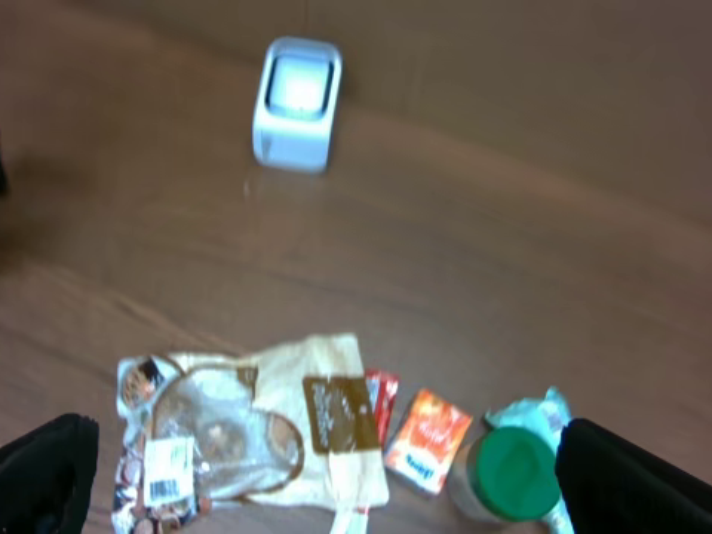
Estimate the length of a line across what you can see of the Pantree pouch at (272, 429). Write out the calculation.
True size ≈ 21.7 cm
Opposite edges: (125, 447), (373, 418)
Size in the image = √((373 - 125)² + (447 - 418)²) = 250 px
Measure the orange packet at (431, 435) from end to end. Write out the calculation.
True size ≈ 7.2 cm
Opposite edges: (409, 477), (448, 404)
Size in the image = √((448 - 409)² + (477 - 404)²) = 83 px
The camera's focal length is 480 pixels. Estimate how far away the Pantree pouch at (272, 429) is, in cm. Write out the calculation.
Distance = focal length × true size / size in the image = 480 × 21.7 / 250 = 41.7 cm
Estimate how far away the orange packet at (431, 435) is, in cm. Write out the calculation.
Distance = focal length × true size / size in the image = 480 × 7.2 / 83 = 41.6 cm
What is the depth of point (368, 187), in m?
0.579
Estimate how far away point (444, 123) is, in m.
0.628
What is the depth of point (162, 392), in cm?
43.1
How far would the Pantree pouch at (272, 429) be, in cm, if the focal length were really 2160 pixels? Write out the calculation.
Distance = focal length × true size / size in the image = 2160 × 21.7 / 250 = 187.5 cm
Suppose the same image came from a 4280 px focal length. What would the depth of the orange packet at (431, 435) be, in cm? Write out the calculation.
Distance = focal length × true size / size in the image = 4280 × 7.2 / 83 = 371.3 cm
